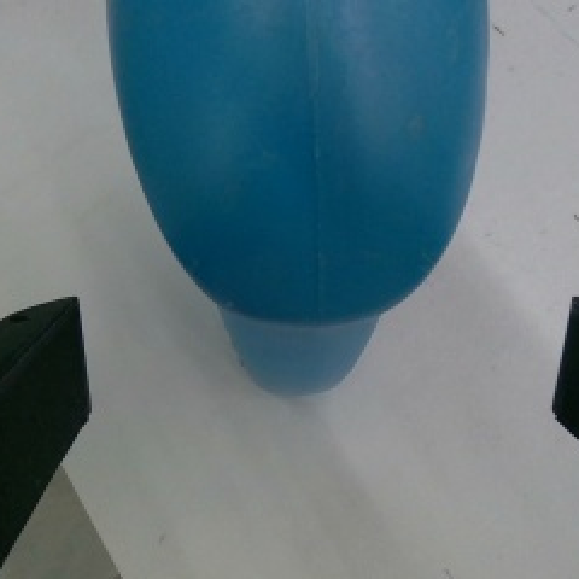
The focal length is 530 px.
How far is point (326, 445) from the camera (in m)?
0.207
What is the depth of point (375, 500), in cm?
20.1
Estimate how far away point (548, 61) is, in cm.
25.1
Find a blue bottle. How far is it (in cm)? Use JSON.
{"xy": [302, 102], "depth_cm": 5.8}
